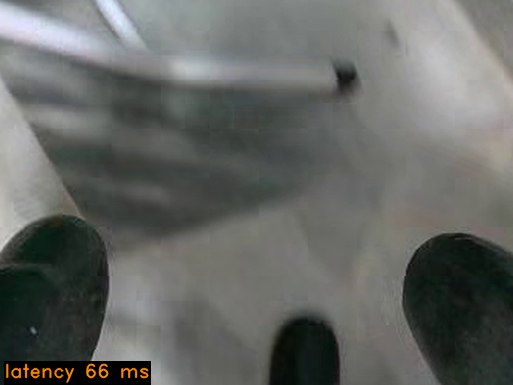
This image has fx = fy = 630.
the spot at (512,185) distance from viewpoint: 66.3 centimetres
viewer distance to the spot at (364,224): 64.9 centimetres
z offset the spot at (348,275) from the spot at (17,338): 57.6 centimetres
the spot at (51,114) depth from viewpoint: 65.5 centimetres
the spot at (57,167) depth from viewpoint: 64.3 centimetres
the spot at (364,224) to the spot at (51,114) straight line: 35.1 centimetres
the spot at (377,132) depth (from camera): 67.0 centimetres
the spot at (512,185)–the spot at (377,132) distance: 14.8 centimetres
